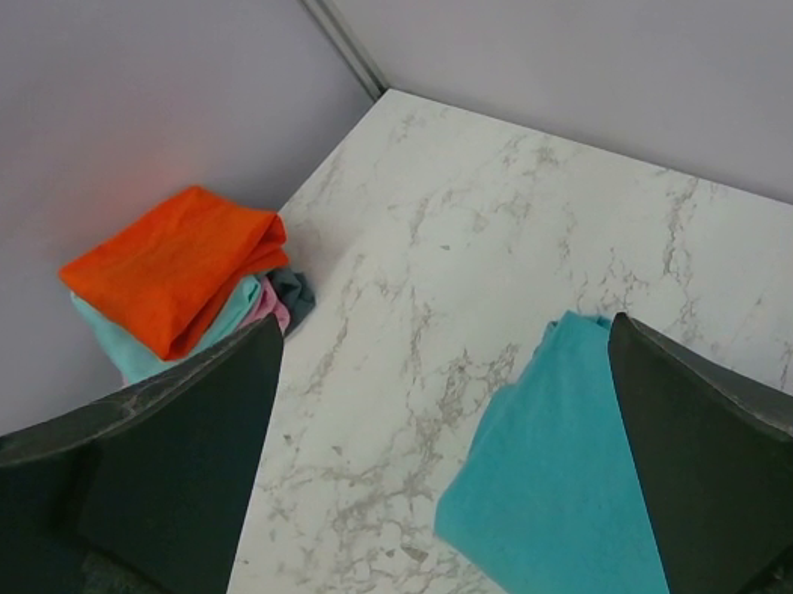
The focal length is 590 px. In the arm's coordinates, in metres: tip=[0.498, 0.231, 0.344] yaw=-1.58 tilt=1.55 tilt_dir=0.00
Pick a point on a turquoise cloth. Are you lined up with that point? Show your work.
Turquoise cloth: at (541, 507)
Where the gripper would land if it went straight down: (655, 574)
Gap right in the picture ~ -0.062 m
Gap up in the picture ~ 0.041 m
Picture right, in the arm's axes = (cos(yaw), sin(yaw)) = (cos(-1.58), sin(-1.58)) = (-0.009, -1.000)
Picture up, in the arm's axes = (-sin(yaw), cos(yaw)) = (1.000, -0.009)
Move = gap right * picture right + gap up * picture up = -0.062 * (-0.009, -1.000) + 0.041 * (1.000, -0.009) = (0.042, 0.062) m
New position = tip + move = (0.498, 0.231) + (0.042, 0.062) = (0.540, 0.293) m
Distance to move = sqrt(0.042**2 + 0.062**2) = 0.075 m
Lined up (within 0.02 m)? 0.075 >= 0.02, so no
